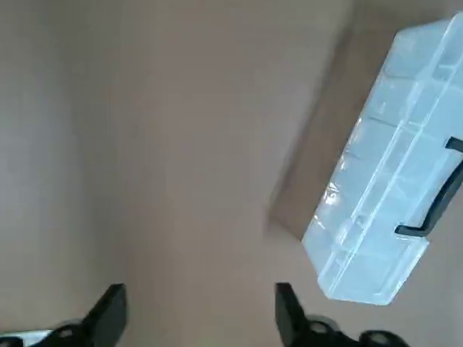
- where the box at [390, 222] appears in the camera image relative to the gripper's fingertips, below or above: above
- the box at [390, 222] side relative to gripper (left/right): right
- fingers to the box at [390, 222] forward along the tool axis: 24.2 cm
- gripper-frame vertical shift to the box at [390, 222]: down 2.4 cm
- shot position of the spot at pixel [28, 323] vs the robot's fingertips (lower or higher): lower
